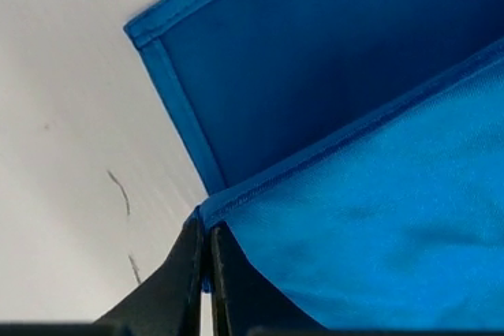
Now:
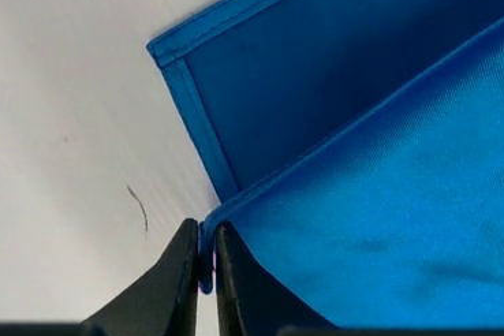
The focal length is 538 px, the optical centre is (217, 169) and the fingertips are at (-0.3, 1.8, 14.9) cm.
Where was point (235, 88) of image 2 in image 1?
[211, 66]
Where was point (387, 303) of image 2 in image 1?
[375, 270]
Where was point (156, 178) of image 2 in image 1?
[136, 160]
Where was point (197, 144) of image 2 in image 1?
[175, 125]
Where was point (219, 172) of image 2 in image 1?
[198, 152]
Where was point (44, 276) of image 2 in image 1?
[30, 269]
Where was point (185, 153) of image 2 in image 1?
[165, 136]
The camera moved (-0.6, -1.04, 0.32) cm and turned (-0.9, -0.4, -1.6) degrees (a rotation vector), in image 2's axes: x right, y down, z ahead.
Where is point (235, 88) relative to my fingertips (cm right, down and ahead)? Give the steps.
Same point in image 1: (211, 66)
Lens distortion: small
With the camera's turn undone = (211, 66) rotated by (0.9, 0.4, 1.6) degrees = (218, 57)
Parallax in y = 57 − 88 = -31 px
Pixels from centre = 57 − 169 = -112 px
Depth = (focal length × move down − pixels from centre × move ahead) / parallax = (538 × (-1.04) − (-112) × 0.32) / (-31) = (-559.52 − (-35.84)) / (-31) = -523.68 / (-31) = 16.9 cm
Right of the camera = (x − centre x) × depth / focal length = (235 − 217) × 16.9 / 538 = 0.6 cm
Down from the camera = (y − centre y) × depth / focal length = (88 − 169) × 16.9 / 538 = -2.5 cm
Offset = (right, down, depth) − fingertips = (0.6, -2.5, 16.9) − (-0.3, 1.8, 14.9) = (0.9, -4.3, 2.0) cm
Between the fingers? no
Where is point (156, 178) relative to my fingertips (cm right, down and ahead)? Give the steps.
Same point in image 1: (136, 160)
Lens distortion: small
With the camera's turn undone = (136, 160) rotated by (0.9, 0.4, 1.6) degrees = (140, 149)
Parallax in y = 149 − 178 = -29 px
Pixels from centre = 149 − 169 = -20 px
Depth = (focal length × move down − pixels from centre × move ahead) / parallax = (538 × (-1.04) − (-20) × 0.32) / (-29) = (-559.52 − (-6.4)) / (-29) = -553.12 / (-29) = 19.1 cm
Right of the camera = (x − centre x) × depth / focal length = (156 − 217) × 19.1 / 538 = -2.2 cm
Down from the camera = (y − centre y) × depth / focal length = (178 − 169) × 19.1 / 538 = 0.3 cm
Offset = (right, down, depth) − fingertips = (-2.2, 0.3, 19.1) − (-0.3, 1.8, 14.9) = (-1.9, -1.5, 4.2) cm
Between the fingers? no
